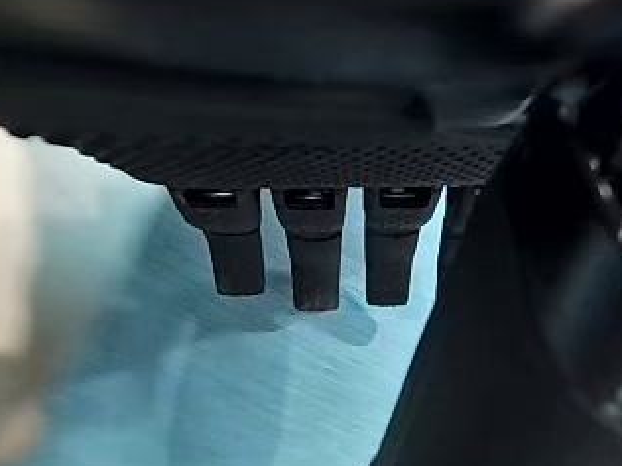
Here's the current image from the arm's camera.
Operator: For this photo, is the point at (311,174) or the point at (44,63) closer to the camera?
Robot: the point at (44,63)
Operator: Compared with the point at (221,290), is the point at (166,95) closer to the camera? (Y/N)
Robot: Y
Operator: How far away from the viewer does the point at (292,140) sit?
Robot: about 7.5 centimeters
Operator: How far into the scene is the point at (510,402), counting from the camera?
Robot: about 7.2 centimeters
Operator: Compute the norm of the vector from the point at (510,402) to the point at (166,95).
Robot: about 5.4 centimeters
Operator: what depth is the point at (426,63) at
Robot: about 6.1 centimeters
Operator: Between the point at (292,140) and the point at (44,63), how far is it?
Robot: about 2.8 centimeters
